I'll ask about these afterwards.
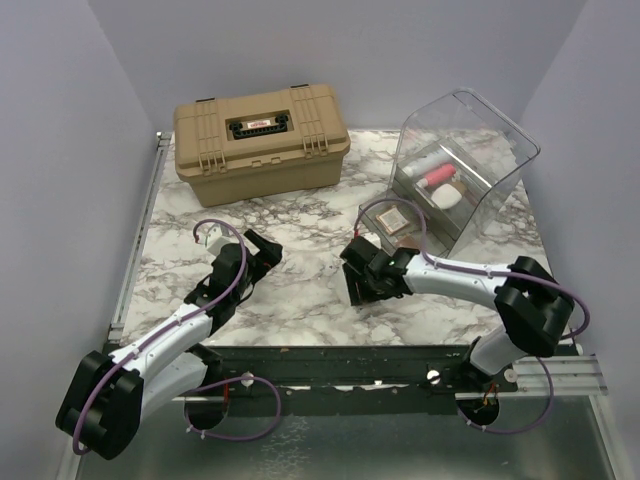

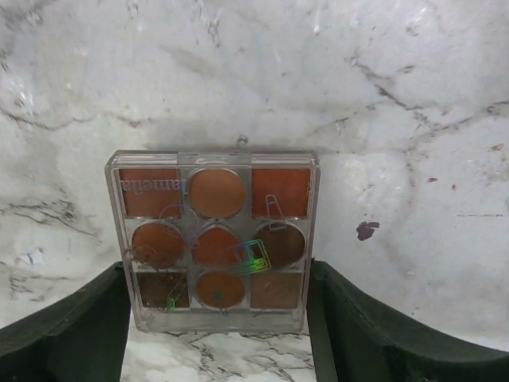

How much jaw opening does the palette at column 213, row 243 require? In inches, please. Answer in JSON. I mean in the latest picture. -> {"answer_in": 2.6}
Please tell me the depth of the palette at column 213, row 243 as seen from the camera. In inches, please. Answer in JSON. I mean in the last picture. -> {"answer_in": 5.4}
